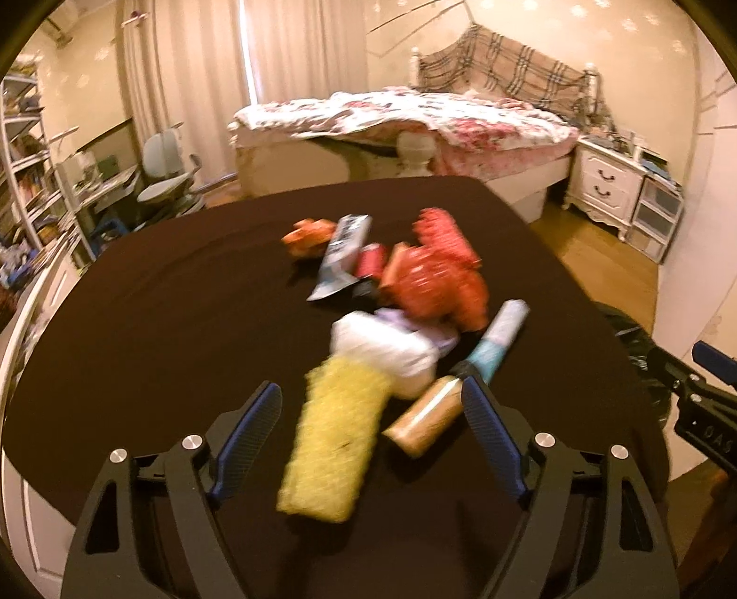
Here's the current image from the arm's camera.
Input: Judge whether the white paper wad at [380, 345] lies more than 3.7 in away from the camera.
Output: Yes
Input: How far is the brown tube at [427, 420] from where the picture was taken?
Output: I'd estimate 5.4 in.
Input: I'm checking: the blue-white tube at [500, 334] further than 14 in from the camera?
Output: No
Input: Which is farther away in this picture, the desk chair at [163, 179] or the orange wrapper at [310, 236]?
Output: Farther: the desk chair
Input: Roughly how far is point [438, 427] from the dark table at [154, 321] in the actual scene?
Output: Best guess: 11.2 in.
